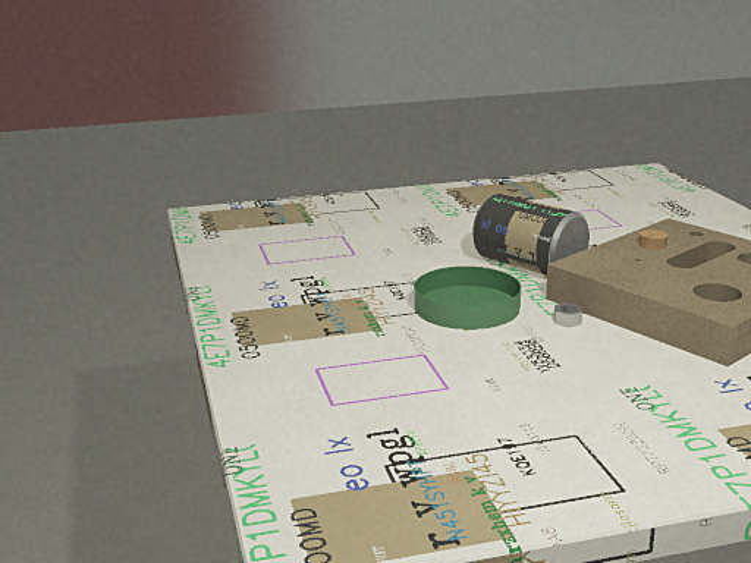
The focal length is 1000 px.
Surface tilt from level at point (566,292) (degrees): 90
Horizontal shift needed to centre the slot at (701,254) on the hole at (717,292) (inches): 4
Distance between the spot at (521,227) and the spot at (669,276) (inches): 7
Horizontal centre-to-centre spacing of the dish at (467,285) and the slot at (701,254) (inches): 10
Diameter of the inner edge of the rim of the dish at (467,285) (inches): 4
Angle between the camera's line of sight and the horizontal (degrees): 22
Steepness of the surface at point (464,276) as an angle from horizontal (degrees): 89
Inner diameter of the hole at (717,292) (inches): 2
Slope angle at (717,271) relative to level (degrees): 0
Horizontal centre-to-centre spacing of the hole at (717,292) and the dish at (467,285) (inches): 9
